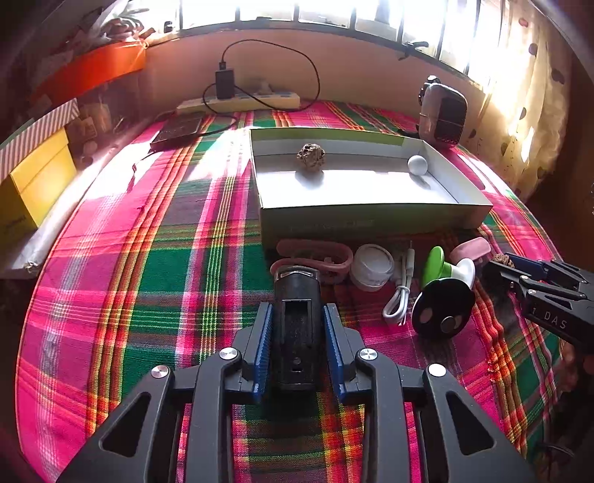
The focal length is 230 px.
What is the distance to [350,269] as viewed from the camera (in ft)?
0.467

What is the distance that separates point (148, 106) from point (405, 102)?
702 mm

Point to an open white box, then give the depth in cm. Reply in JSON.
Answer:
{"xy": [371, 217], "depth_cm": 15.2}

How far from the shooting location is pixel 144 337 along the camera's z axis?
109 millimetres

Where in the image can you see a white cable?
(399,294)

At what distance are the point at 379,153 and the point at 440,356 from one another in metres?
0.252

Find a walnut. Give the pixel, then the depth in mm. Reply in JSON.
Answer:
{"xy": [311, 157], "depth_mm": 210}

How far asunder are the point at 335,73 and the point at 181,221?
538 mm

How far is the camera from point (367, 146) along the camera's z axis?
26.1 cm

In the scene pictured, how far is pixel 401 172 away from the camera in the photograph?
0.252 metres

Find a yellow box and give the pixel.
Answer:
[37,182]

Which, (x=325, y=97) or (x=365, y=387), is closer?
(x=365, y=387)

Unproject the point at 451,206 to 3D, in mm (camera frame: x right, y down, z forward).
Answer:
(133, -40, 162)

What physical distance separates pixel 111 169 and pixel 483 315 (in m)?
0.457

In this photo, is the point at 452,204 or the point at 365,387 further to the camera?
the point at 452,204

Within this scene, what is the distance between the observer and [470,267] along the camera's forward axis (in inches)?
4.81

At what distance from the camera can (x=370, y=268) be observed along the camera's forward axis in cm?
13.2

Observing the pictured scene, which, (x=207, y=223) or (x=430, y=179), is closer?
(x=207, y=223)

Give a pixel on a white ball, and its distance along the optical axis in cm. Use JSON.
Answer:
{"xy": [417, 164], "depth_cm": 24.3}

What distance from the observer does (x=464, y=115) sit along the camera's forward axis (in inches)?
12.06

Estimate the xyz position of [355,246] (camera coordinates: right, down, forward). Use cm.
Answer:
(4.3, -0.4, 16.4)

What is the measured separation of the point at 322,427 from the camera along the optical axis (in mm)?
89

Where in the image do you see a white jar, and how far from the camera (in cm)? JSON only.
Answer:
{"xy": [372, 266], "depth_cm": 13.3}
